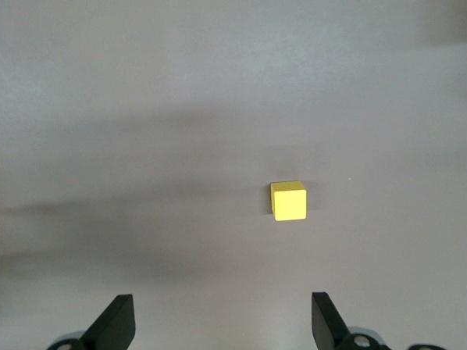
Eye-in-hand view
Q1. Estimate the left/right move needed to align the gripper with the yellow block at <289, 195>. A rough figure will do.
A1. About 9cm to the right.

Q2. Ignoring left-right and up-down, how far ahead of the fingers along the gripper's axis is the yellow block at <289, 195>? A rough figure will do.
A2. 31cm in the pointing direction.

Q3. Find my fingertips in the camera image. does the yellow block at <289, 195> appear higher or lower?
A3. The yellow block at <289, 195> is higher in the camera image.

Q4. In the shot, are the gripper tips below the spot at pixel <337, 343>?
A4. No.

